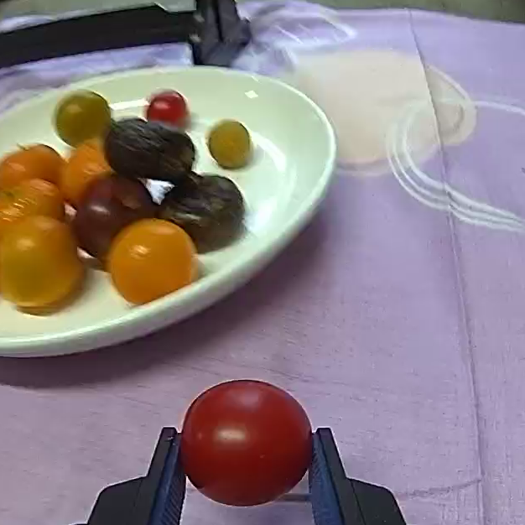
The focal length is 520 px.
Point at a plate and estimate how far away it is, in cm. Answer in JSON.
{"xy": [284, 182], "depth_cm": 25.6}
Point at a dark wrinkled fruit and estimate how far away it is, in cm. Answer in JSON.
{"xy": [140, 148], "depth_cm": 20.6}
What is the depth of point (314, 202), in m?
0.20
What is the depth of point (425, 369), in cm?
18.6
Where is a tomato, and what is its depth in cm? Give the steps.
Pixel: (242, 436)
Endpoints: (180, 442), (311, 442)
Apparent span = 311 − 180 = 131 px
True span ≈ 3.0 cm
Depth = focal length × true span ÷ apparent span = 520 × 3.0 ÷ 131 = 11.9 cm
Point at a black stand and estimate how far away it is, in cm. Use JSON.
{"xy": [214, 31], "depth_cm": 36.5}
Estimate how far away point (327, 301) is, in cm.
21.5
